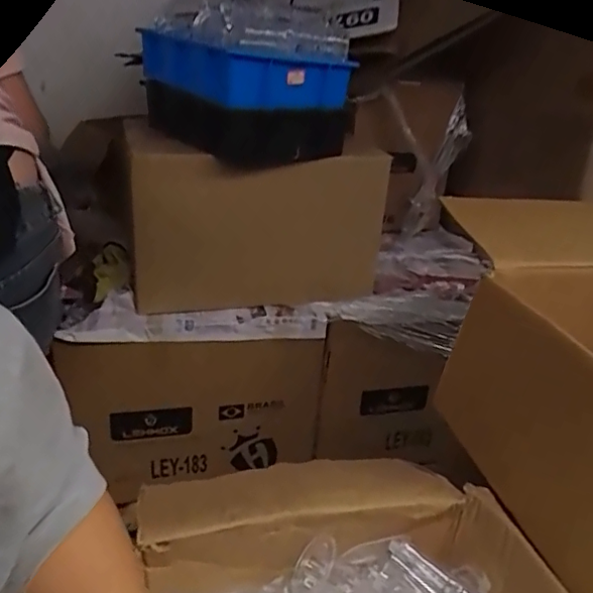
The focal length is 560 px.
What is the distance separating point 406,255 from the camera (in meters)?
1.485

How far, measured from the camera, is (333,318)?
115.3 cm

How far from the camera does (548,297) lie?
80.3 cm

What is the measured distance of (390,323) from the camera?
1.159 m

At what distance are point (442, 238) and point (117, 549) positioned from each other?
1414mm

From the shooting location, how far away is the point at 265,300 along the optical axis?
1.098m

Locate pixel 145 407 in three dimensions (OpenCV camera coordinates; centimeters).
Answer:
(-30.1, 22.2, 112.0)

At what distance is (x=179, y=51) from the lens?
1.025 metres

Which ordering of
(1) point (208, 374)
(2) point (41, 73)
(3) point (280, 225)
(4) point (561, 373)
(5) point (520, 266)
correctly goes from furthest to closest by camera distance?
(2) point (41, 73)
(1) point (208, 374)
(3) point (280, 225)
(5) point (520, 266)
(4) point (561, 373)

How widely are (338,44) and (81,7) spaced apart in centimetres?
97.9

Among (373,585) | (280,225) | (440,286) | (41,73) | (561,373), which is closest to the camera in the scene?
(561,373)

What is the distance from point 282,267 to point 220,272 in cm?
12.0

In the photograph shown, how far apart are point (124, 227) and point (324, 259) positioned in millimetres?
661

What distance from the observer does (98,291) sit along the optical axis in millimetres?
1126

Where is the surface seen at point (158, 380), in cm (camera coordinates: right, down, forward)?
(-27.1, 16.6, 110.6)

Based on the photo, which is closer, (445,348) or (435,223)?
(445,348)

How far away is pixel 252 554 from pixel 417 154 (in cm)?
123.2

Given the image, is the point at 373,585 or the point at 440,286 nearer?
the point at 373,585

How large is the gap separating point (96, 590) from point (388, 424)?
1.019 meters

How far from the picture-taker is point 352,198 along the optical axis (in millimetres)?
1005

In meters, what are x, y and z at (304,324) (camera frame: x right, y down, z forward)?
(0.015, 0.056, 1.142)

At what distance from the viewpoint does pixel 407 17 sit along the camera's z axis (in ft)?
4.207
